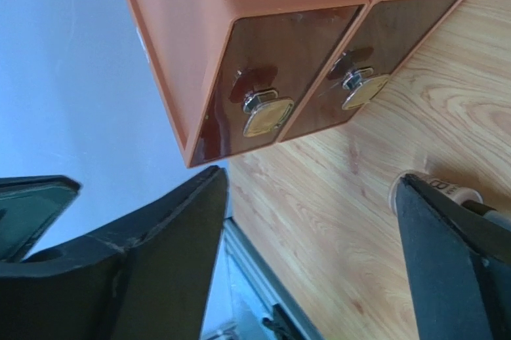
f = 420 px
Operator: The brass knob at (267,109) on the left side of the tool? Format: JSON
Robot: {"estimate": true}
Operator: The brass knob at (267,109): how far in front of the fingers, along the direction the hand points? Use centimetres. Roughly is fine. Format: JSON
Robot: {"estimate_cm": 9}
